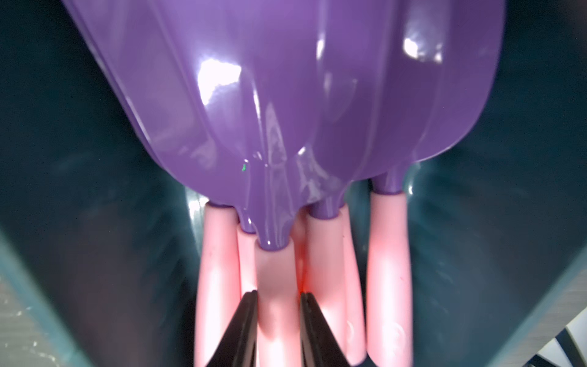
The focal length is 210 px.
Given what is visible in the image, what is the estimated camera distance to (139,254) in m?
0.09

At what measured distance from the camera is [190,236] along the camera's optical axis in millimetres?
122

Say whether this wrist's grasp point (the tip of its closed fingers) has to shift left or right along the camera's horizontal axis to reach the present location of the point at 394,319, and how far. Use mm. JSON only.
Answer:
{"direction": "right", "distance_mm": 56}

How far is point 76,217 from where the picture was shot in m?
0.06

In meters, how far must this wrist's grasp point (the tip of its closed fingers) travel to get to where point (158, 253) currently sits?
0.07

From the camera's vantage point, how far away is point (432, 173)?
0.11 m

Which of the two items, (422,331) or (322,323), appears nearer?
(322,323)

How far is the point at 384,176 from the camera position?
0.09m

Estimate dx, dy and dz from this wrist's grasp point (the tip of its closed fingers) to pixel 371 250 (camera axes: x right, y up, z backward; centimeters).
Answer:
(4.5, 1.9, -1.1)

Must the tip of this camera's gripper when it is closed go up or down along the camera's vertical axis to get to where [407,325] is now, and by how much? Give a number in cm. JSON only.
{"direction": "down", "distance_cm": 1.8}

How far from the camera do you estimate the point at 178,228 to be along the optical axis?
0.11 m

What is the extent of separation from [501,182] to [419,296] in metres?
0.08

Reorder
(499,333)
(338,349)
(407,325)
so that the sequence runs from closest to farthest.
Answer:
(338,349), (499,333), (407,325)

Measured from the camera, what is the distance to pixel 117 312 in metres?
0.08

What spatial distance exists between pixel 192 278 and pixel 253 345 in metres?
0.07

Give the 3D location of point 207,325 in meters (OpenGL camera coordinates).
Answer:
(-0.033, -0.057, -0.090)

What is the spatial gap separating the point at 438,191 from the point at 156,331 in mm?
157

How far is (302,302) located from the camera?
84 millimetres

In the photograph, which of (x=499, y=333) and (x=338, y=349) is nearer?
(x=338, y=349)

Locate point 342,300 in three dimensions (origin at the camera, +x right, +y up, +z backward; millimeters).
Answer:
(27, -49, -93)

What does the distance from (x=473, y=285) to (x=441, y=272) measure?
0.050 ft

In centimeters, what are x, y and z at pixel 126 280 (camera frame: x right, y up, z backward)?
(-6.3, -3.6, -8.2)

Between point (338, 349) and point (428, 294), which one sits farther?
point (428, 294)

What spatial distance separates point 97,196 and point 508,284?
156 millimetres

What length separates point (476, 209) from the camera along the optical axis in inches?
3.60

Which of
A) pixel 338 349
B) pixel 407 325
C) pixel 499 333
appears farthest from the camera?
pixel 407 325
